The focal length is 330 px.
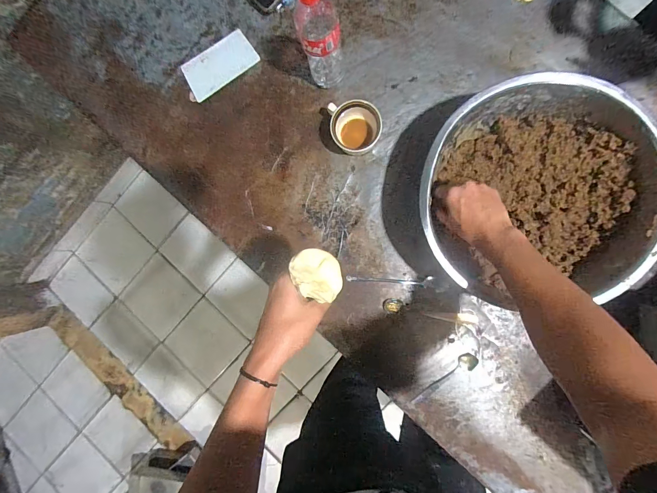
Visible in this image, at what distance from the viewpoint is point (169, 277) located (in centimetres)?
150.2

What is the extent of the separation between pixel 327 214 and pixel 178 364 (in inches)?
50.50

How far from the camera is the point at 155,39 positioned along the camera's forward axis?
70.0cm

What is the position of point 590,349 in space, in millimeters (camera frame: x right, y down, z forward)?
(257, 101, 322)

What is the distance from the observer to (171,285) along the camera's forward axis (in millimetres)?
1503

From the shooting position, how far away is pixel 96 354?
5.008 ft

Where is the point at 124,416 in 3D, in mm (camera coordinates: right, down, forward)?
(-971, 811, 1561)

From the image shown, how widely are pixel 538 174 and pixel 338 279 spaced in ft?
1.355

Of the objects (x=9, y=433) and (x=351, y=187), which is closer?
(x=351, y=187)

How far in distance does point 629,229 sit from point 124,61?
1.004 meters

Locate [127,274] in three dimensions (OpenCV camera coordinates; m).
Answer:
(-1.003, 0.140, 1.633)

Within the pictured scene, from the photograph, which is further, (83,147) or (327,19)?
(83,147)

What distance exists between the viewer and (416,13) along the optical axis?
2.081ft

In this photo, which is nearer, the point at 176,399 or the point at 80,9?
the point at 80,9

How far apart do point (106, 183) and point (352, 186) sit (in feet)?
4.184

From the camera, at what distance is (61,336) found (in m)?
1.572

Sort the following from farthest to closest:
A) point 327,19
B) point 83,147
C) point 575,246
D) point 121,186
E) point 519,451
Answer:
point 121,186, point 83,147, point 519,451, point 575,246, point 327,19

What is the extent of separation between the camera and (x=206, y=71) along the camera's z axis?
2.226 ft

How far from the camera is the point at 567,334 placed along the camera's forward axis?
344 mm

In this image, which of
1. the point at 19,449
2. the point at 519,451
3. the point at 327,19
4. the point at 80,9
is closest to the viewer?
the point at 327,19

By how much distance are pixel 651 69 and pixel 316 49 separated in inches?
24.24

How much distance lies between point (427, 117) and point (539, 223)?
0.280 m

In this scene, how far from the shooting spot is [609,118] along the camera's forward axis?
0.500 m
